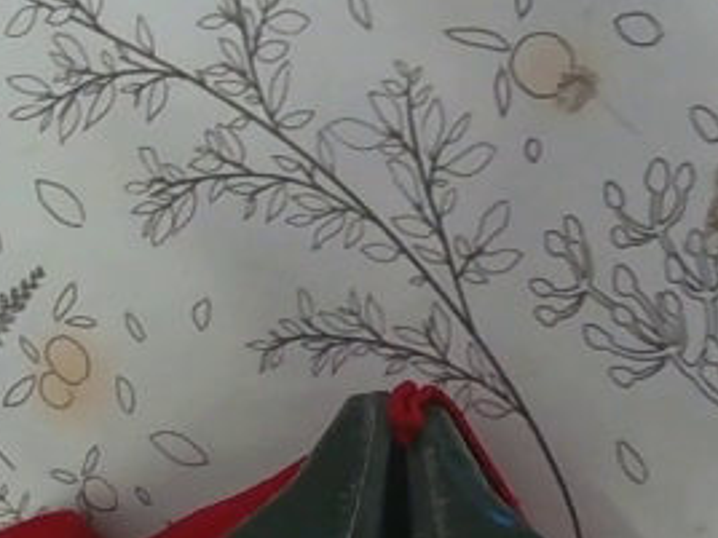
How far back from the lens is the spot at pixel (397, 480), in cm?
Roughly 11.3cm from the viewpoint.
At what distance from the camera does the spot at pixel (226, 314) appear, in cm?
I'd say 17.0cm.
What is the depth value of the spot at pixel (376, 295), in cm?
I'd say 16.1cm.
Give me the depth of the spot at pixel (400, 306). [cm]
About 16.0cm.
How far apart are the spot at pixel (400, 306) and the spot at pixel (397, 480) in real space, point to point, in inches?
~2.0in
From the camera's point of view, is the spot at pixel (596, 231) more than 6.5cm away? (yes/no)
Yes
